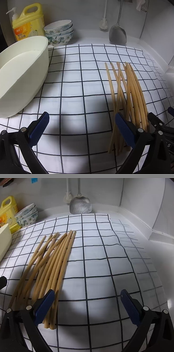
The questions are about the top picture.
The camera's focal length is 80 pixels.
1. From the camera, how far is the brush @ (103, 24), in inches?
12.2 inches.
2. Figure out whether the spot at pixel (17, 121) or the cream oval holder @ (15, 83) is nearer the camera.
The cream oval holder @ (15, 83).
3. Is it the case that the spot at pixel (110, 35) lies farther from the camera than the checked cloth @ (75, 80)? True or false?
True.
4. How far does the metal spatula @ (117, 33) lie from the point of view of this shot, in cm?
29.3 centimetres.
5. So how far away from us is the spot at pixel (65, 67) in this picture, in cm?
22.2 centimetres.
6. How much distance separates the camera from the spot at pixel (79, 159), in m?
0.097 metres.
